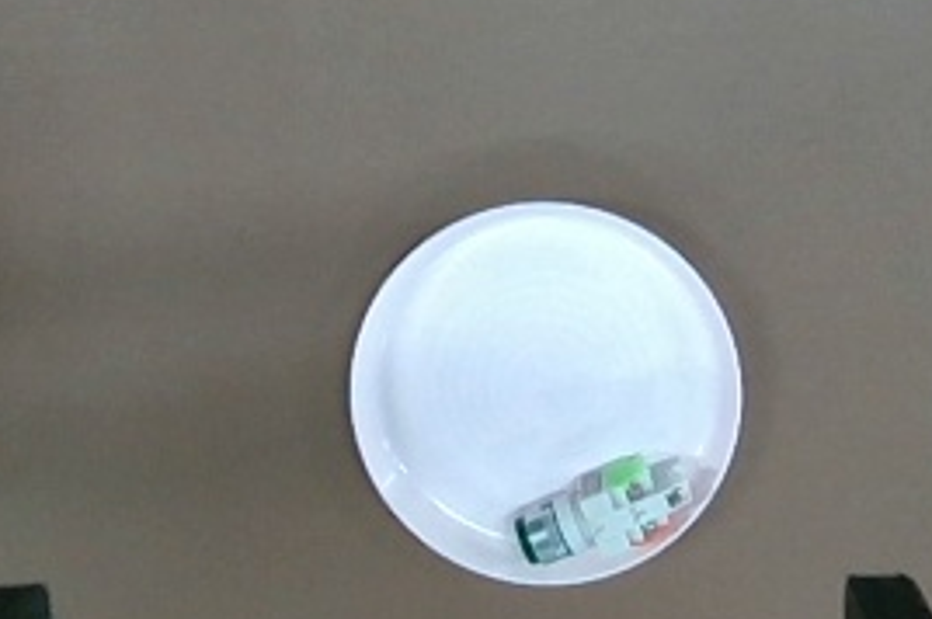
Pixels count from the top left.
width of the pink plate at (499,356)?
18.6 centimeters
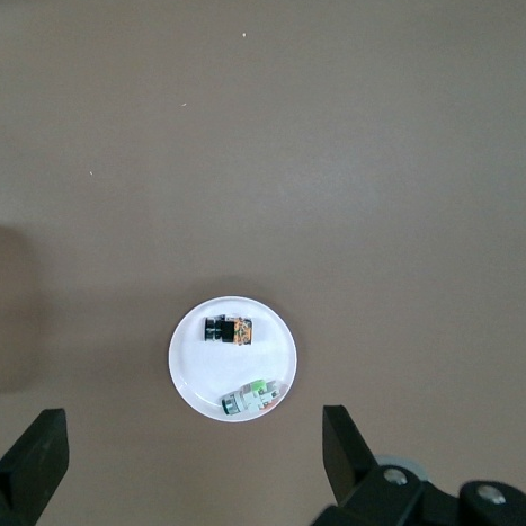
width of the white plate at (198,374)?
18.6 centimeters
